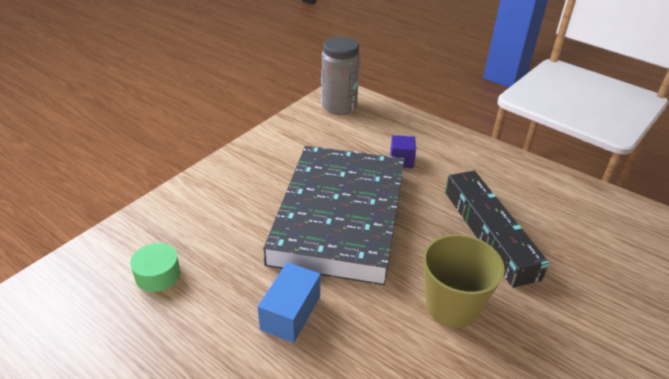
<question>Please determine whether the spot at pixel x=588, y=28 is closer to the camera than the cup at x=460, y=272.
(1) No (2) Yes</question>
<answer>(1) No</answer>
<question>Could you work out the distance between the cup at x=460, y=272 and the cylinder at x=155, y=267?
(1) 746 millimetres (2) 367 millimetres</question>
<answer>(2) 367 millimetres</answer>
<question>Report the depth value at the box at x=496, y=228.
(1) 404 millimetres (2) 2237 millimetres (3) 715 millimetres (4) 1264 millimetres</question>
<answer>(3) 715 millimetres</answer>
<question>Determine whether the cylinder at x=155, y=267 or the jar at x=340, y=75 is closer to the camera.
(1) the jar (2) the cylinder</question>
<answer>(2) the cylinder</answer>
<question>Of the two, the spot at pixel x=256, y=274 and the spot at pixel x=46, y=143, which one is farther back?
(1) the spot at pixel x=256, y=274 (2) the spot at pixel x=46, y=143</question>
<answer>(2) the spot at pixel x=46, y=143</answer>
